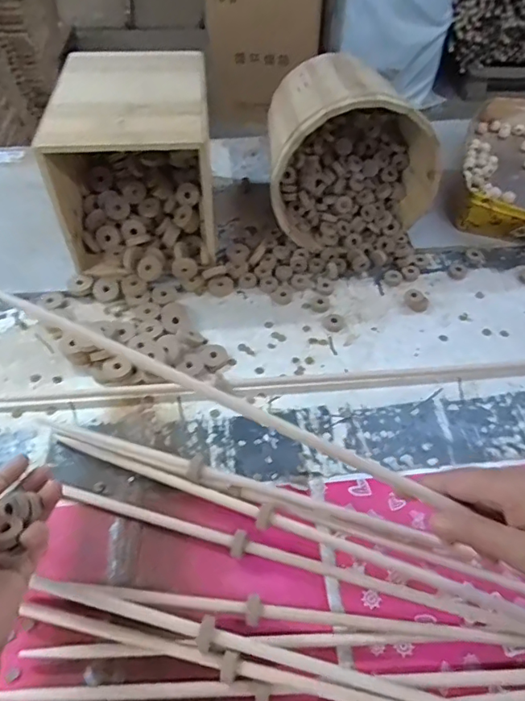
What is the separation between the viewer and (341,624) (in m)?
0.43

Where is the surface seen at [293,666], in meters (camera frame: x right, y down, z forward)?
(0.025, 0.250, 0.395)

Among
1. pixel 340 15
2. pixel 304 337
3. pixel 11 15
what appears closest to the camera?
pixel 304 337

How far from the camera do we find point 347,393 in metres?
0.60

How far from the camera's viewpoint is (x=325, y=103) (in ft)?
2.06

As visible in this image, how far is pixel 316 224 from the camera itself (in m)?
0.76

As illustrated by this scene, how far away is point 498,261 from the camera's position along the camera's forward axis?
0.74 m

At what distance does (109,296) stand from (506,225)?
586 millimetres

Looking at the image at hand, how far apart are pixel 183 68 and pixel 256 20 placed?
4.816 ft

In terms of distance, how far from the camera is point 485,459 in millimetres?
540

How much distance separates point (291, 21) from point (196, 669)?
213.3cm

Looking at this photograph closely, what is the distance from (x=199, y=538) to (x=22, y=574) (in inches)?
6.56

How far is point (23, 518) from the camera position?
1.289ft

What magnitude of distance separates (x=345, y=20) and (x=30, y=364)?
6.676 ft

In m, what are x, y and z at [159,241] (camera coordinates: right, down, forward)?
(-0.151, -0.160, 0.731)

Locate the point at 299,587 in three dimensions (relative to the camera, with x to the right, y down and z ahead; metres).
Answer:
(0.035, 0.221, 0.465)

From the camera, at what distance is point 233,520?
19.12 inches

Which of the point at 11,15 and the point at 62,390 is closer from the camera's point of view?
the point at 62,390

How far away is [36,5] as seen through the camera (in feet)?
4.77

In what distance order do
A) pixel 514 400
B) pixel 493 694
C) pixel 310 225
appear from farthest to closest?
pixel 310 225, pixel 514 400, pixel 493 694

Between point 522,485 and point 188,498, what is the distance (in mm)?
308

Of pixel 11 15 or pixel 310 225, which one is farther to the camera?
pixel 11 15
